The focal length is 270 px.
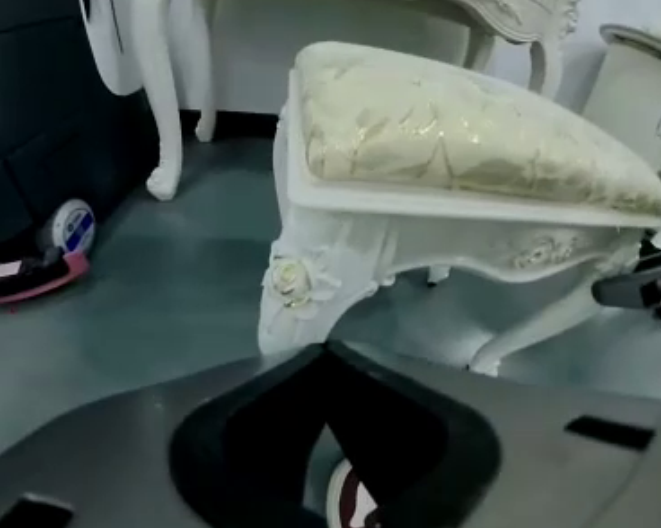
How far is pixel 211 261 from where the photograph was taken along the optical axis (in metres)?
0.55

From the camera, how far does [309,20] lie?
0.65m

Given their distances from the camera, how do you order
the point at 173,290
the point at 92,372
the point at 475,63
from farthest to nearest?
the point at 475,63, the point at 173,290, the point at 92,372

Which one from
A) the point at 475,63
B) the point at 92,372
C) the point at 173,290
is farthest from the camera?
the point at 475,63

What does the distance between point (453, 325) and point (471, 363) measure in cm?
8.5

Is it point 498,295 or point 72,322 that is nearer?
point 72,322

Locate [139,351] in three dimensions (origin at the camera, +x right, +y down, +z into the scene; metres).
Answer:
(-0.323, 0.162, 0.409)

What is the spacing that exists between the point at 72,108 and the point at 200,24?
48.2cm

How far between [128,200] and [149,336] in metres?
0.42

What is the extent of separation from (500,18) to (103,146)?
93.0 centimetres

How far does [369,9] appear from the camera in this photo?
24.98 inches

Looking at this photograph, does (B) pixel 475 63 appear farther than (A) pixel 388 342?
Yes

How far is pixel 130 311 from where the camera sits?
1.459 ft

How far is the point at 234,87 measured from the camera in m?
0.80

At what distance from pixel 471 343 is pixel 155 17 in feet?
2.93

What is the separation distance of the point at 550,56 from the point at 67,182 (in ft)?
3.68

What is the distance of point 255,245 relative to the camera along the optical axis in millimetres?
601

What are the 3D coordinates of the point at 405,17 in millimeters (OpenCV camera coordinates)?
(264, -801, 656)

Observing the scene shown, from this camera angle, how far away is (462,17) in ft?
1.36

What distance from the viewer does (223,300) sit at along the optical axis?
19.67 inches

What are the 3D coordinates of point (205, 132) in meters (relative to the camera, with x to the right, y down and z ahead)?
(-0.458, -0.470, 0.849)

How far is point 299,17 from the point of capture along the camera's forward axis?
25.15 inches

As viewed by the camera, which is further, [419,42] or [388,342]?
[419,42]
